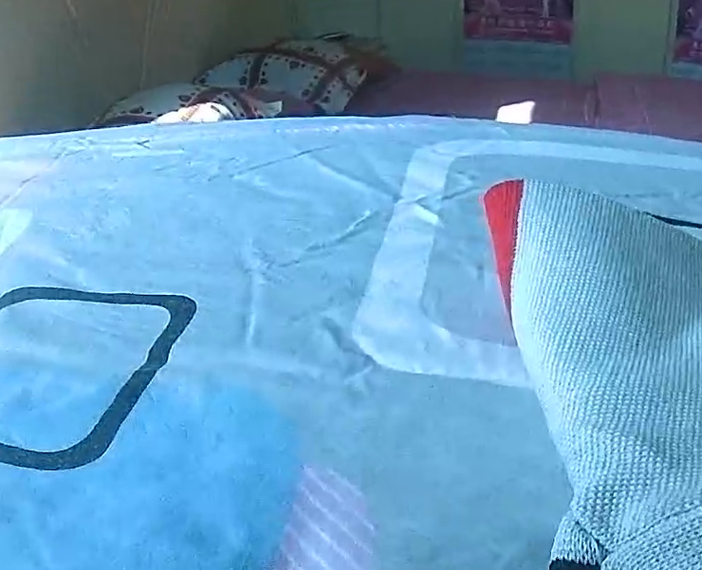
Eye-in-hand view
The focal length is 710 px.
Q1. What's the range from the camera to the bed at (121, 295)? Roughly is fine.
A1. The camera sees the bed at (121, 295) at a depth of 0.30 m.

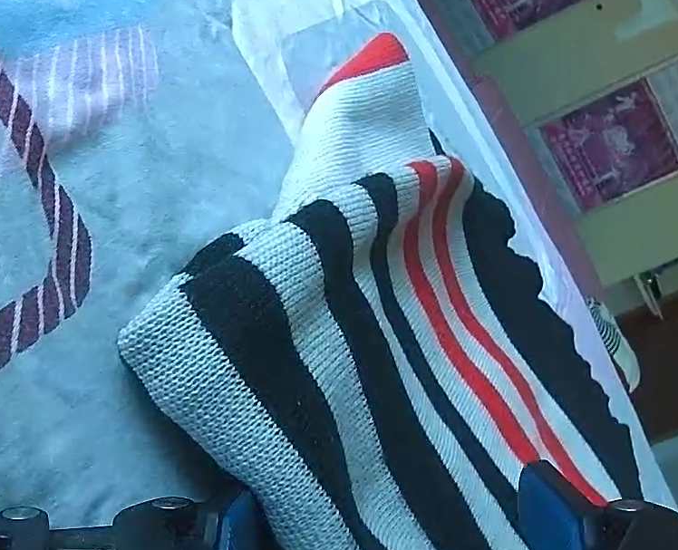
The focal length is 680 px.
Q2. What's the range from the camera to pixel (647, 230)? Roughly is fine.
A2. The camera sees pixel (647, 230) at a depth of 2.63 m.

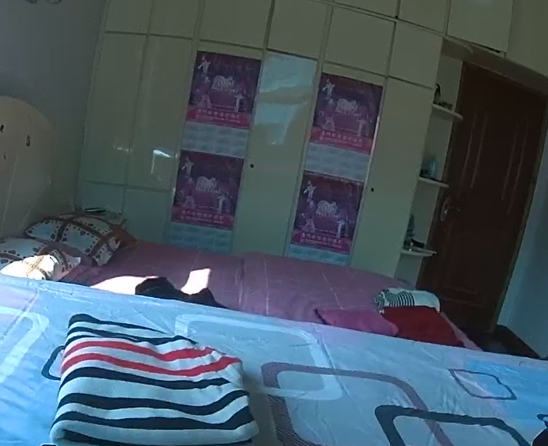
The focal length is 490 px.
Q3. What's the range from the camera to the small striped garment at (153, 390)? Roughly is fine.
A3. The camera sees the small striped garment at (153, 390) at a depth of 0.54 m.

